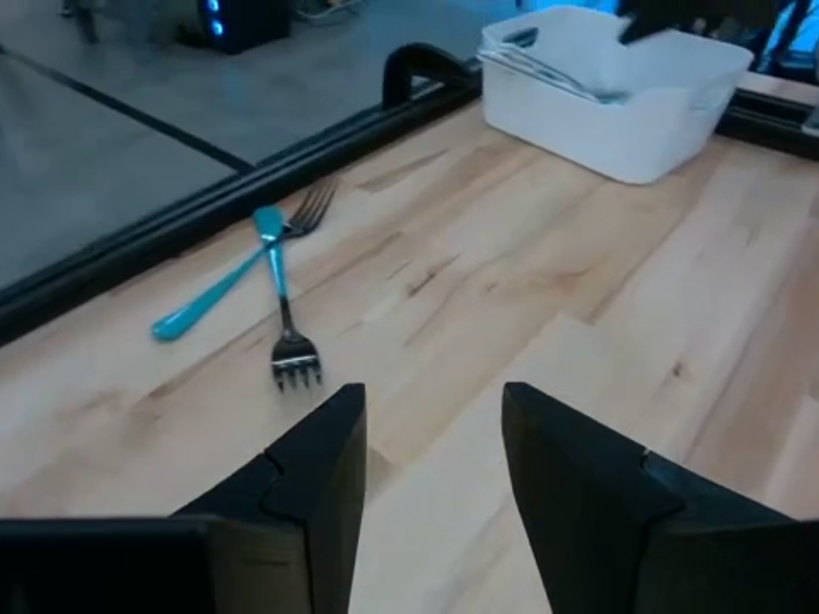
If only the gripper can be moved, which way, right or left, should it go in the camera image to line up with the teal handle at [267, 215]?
left

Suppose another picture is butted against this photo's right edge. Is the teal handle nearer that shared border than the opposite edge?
no

